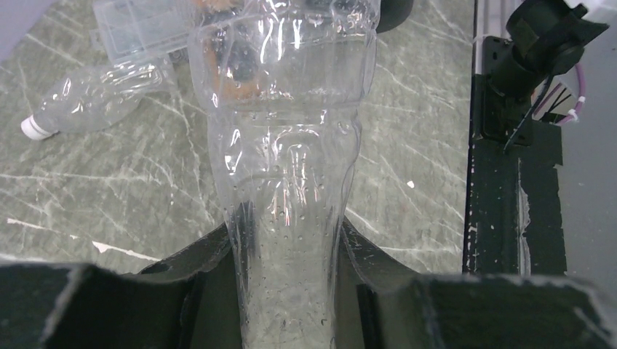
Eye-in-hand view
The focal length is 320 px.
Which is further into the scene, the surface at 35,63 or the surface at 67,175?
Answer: surface at 35,63
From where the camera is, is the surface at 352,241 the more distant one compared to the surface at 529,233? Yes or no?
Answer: No.
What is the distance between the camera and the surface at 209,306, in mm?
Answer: 72
